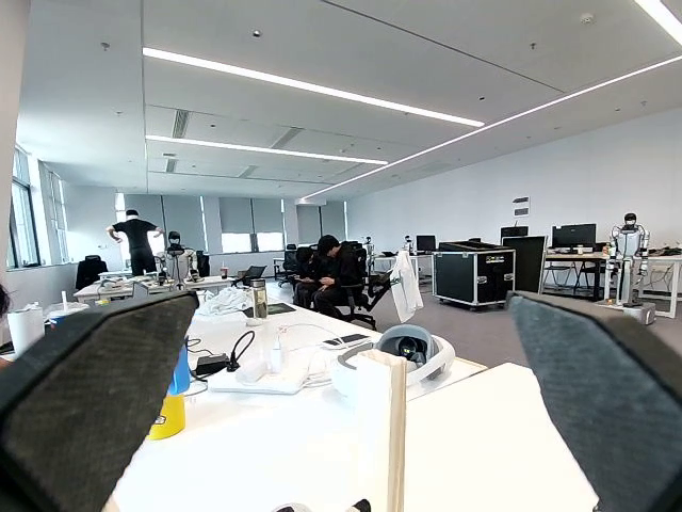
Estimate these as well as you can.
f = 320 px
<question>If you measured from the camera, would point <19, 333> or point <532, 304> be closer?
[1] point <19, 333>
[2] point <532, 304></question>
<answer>[2]</answer>
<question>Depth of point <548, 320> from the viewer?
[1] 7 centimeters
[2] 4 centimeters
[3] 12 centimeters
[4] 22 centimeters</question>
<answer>[1]</answer>
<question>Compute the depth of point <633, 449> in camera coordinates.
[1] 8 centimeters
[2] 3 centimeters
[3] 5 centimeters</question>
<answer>[3]</answer>
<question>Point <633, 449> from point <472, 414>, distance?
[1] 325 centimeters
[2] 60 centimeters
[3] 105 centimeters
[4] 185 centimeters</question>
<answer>[2]</answer>
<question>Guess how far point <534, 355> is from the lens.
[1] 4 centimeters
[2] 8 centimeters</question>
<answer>[2]</answer>
